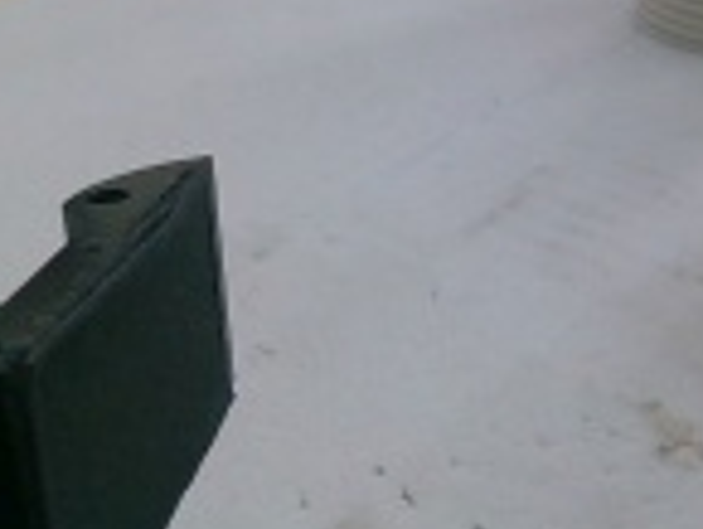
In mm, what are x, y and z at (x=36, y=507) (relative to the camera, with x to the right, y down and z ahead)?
(-20, 15, 72)

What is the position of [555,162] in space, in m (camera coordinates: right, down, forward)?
(0.065, -0.032, 0.328)

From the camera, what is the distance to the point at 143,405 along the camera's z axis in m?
0.086

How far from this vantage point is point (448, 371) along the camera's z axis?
24.9 cm

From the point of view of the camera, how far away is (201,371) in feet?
0.322

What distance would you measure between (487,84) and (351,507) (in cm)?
20.0

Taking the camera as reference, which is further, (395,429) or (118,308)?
(395,429)

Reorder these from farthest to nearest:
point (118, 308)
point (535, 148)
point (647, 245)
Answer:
point (535, 148) > point (647, 245) > point (118, 308)

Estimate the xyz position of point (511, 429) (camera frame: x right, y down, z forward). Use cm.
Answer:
(3.6, 3.6, 23.3)

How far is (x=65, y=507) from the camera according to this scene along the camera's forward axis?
74mm

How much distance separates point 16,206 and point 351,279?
0.325 feet

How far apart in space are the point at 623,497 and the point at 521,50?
0.737 ft

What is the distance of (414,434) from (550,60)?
0.677 feet

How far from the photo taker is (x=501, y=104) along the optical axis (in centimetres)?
36.2

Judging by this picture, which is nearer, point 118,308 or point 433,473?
point 118,308

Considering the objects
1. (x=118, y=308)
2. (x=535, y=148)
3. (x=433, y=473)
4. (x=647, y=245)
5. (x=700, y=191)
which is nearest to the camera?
(x=118, y=308)

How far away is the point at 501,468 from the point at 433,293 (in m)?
0.063

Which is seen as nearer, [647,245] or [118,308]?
[118,308]

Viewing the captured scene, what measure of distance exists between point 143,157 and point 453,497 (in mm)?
163

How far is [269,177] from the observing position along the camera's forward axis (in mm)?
322

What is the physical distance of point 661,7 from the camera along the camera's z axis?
404 mm

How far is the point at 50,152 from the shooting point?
1.100 feet

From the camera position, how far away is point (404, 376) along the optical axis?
0.812 ft
